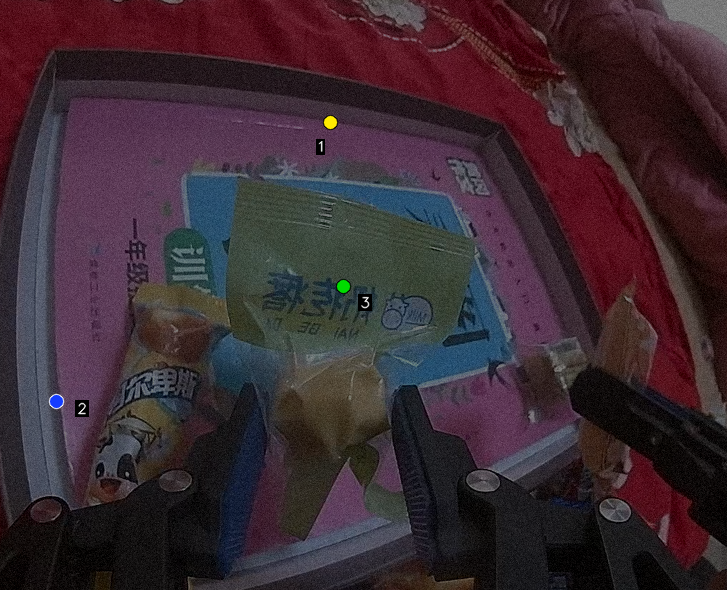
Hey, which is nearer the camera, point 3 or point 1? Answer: That would be point 3.
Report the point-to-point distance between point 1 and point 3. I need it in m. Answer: roughly 0.165m
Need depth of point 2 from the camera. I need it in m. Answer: Point 2 sits about 0.118m away.
